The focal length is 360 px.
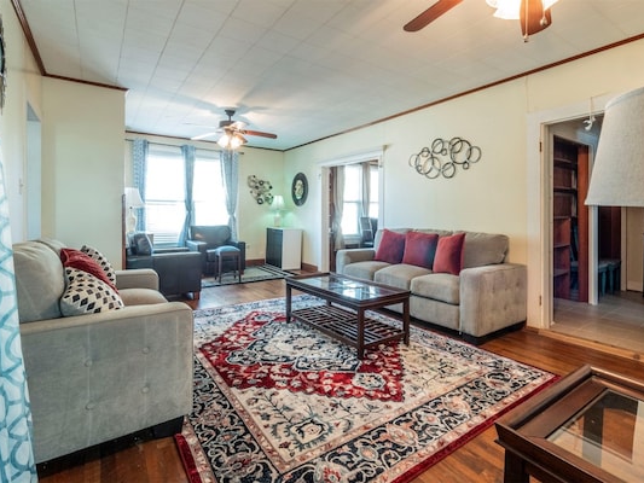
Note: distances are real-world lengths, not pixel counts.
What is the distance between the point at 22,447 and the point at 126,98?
434cm

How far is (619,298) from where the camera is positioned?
14.9 feet

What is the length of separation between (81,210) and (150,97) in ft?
5.12

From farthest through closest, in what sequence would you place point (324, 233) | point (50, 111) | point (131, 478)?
1. point (324, 233)
2. point (50, 111)
3. point (131, 478)

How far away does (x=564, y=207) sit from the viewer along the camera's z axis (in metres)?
4.77

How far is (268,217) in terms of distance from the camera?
303 inches

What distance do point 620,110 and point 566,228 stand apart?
15.8 feet

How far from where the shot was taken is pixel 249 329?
337cm

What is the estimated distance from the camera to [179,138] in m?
6.54

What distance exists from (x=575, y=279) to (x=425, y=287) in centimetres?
329

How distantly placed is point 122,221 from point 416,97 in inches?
146

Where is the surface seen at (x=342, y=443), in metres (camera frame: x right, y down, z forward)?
(0.10, 0.98, 1.72)

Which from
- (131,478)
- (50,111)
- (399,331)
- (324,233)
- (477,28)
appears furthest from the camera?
(324,233)

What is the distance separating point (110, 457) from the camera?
167cm

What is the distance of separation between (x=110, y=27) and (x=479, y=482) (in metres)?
3.68

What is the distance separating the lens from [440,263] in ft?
11.9

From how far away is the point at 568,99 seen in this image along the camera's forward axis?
309 cm

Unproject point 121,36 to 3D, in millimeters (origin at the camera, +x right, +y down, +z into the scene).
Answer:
(-1589, -1626, 2868)

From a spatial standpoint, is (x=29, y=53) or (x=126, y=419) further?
(x=29, y=53)

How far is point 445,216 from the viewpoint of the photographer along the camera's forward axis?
4.24 metres

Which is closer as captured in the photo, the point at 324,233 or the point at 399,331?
the point at 399,331

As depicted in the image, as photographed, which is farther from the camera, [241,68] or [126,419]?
[241,68]

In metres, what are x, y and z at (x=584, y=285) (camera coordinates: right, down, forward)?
(3.29, 0.55, 4.38)
